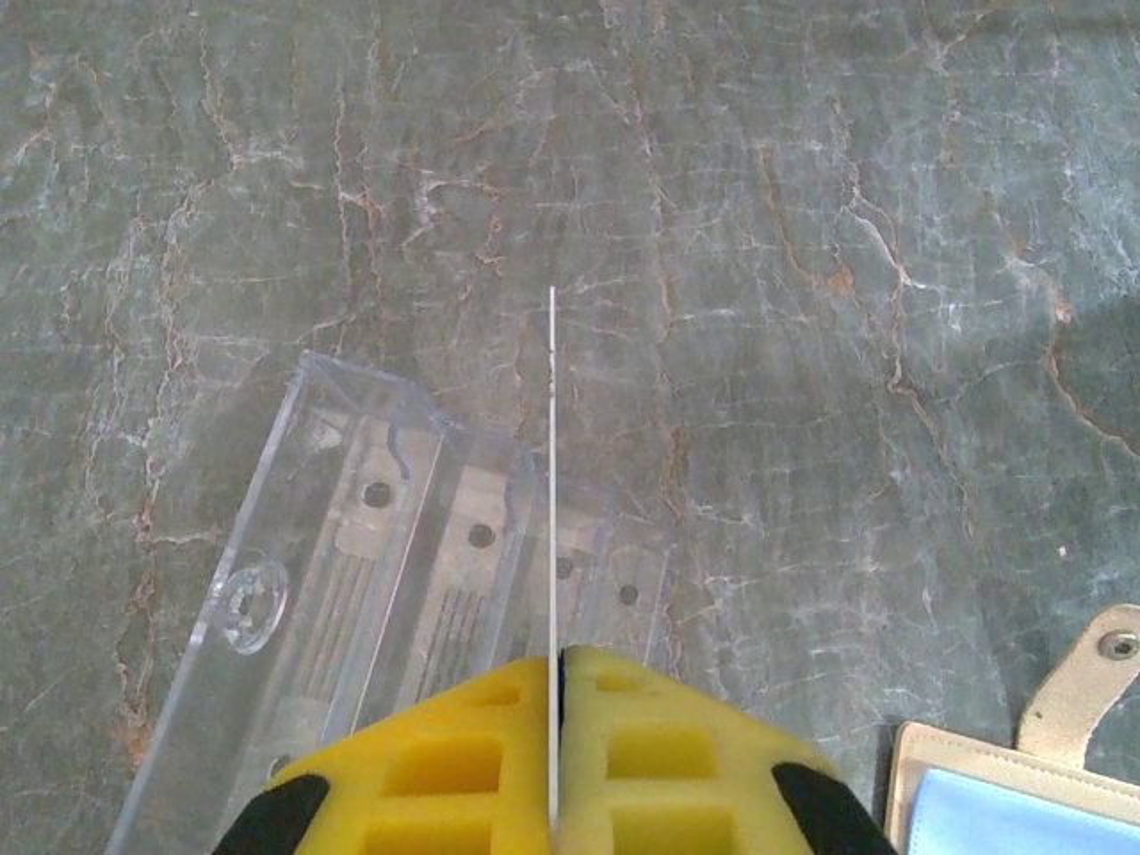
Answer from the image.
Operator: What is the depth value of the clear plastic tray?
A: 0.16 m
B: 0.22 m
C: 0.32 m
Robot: B
